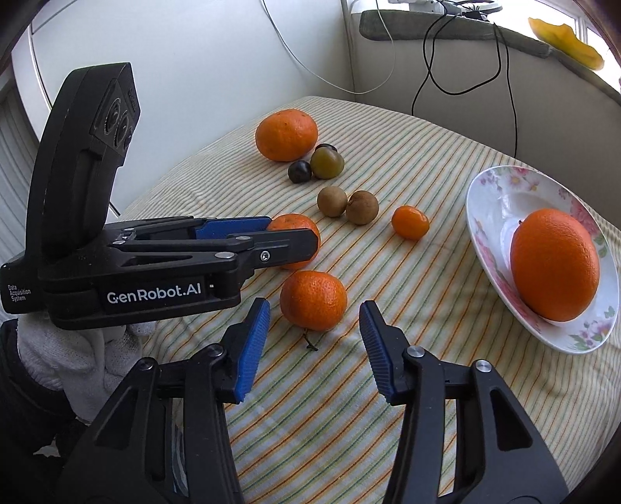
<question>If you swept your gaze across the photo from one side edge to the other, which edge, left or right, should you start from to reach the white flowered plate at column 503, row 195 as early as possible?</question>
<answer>Right</answer>
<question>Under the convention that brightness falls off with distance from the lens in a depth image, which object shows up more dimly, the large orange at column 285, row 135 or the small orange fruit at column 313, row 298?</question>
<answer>The large orange</answer>
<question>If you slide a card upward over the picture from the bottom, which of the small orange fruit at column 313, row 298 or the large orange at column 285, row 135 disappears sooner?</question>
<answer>The small orange fruit</answer>
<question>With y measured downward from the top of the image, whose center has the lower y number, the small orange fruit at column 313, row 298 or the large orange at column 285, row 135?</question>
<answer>The large orange</answer>
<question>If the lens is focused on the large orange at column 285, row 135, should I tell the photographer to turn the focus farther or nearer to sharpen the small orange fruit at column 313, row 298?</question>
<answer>Nearer</answer>
